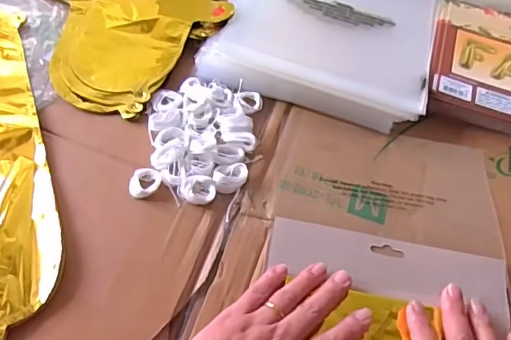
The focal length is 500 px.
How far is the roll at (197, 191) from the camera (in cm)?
44.1
